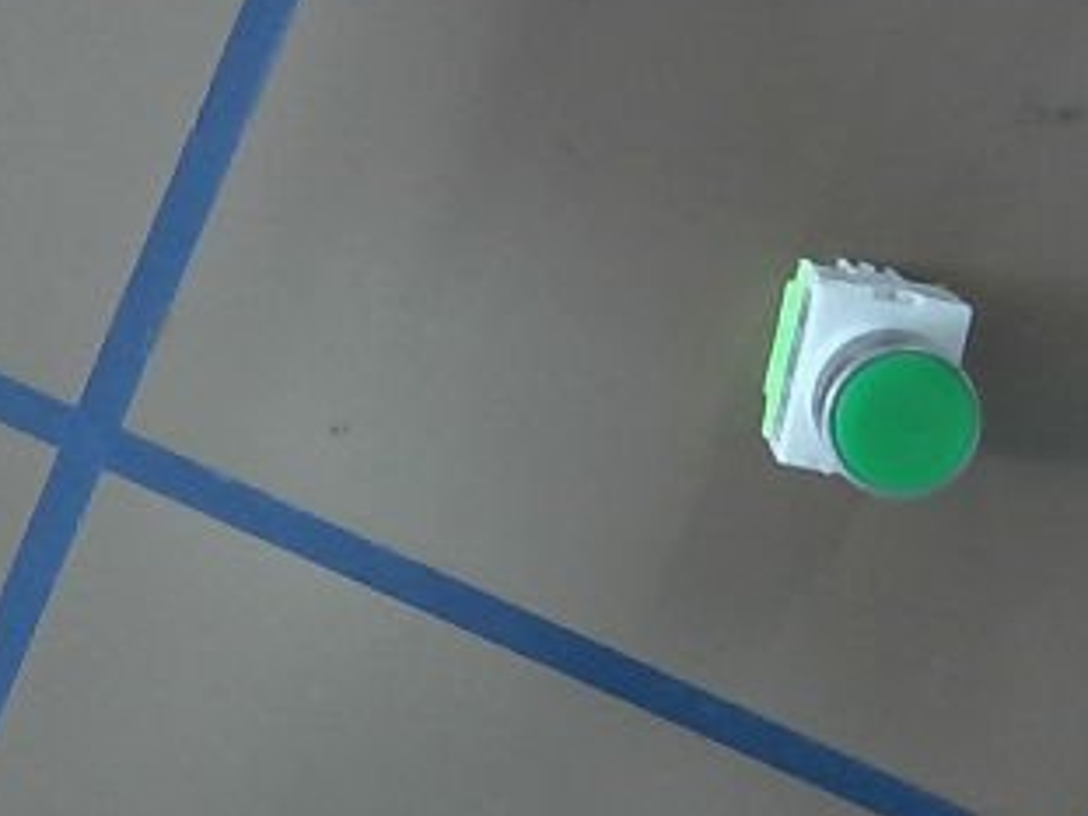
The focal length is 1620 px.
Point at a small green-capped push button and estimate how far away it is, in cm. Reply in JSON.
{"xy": [907, 415], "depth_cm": 28.4}
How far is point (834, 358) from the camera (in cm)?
29.6
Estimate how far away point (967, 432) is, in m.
0.28
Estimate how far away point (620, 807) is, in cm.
37.0
